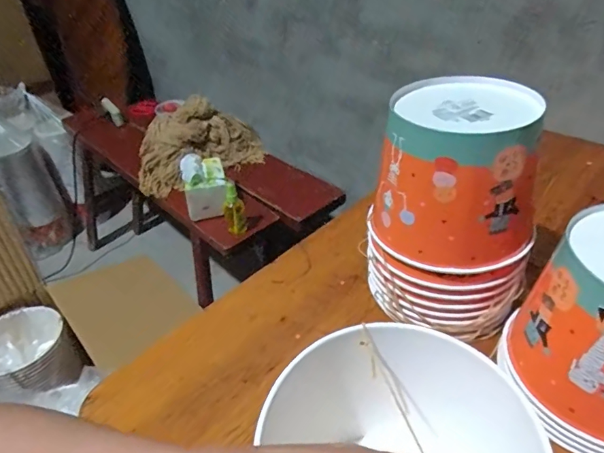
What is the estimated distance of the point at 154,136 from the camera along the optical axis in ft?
3.659

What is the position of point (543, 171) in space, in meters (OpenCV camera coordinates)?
(0.387, -0.089, 0.697)

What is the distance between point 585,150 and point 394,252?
0.515 meters

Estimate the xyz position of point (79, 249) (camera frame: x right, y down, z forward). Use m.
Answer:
(-0.848, 0.087, 1.661)

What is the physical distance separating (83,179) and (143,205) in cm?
25.3

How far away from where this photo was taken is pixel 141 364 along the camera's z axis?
450 mm

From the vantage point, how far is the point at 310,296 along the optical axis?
1.731ft

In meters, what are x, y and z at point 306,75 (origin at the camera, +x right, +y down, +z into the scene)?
(0.013, -0.429, 1.232)

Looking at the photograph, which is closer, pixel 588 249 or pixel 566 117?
pixel 588 249

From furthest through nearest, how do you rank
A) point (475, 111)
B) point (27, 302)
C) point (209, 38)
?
point (209, 38) > point (27, 302) > point (475, 111)

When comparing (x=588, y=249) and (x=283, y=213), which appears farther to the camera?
(x=283, y=213)

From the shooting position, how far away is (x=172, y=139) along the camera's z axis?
3.720ft

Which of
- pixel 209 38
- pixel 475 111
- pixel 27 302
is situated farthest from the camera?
pixel 209 38

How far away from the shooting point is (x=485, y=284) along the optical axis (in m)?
0.425

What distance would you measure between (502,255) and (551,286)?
2.63 inches

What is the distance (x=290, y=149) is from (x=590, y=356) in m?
1.165

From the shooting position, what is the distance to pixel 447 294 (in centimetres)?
43.6

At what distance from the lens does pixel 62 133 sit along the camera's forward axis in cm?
146.2

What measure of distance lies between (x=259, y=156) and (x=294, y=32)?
0.345m

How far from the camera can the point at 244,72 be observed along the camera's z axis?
137.8 cm

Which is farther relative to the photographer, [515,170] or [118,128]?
[118,128]

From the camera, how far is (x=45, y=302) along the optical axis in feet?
3.057

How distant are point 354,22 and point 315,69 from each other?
18.9cm
